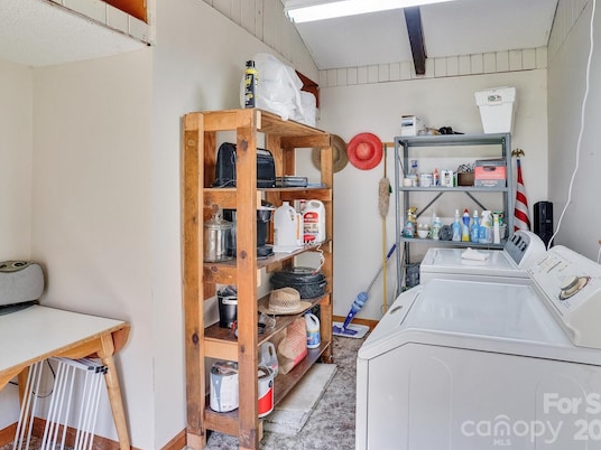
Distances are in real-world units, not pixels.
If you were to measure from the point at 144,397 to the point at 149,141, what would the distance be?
1244 mm

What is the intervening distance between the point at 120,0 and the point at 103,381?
190cm

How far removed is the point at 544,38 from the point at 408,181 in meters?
1.55

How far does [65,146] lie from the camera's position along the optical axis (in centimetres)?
217

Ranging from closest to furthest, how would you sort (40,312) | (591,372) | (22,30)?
(591,372), (22,30), (40,312)

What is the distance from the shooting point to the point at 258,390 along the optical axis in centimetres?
214

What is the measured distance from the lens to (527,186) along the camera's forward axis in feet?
11.5

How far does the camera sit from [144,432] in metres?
2.02

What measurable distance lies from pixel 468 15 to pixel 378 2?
146 cm

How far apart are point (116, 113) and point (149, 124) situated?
215 millimetres

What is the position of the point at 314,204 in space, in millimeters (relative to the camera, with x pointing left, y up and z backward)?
(-101, 150, -2973)

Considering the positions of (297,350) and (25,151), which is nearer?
(25,151)

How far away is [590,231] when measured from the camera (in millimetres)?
2106

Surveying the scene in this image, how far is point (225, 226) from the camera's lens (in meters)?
2.23

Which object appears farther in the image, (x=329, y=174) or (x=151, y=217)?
(x=329, y=174)

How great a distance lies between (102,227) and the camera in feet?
6.87

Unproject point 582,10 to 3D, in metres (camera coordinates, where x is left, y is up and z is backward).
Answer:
(-1.57, 1.20, -2.28)

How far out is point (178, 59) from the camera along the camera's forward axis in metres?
2.12

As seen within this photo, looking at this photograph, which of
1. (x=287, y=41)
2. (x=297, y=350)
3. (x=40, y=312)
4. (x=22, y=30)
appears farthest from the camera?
(x=287, y=41)

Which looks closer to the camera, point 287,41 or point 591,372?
point 591,372

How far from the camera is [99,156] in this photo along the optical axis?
208cm

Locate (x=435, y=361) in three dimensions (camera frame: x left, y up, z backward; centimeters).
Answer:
(-42, -42, -129)

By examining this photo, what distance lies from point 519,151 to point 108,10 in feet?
10.5
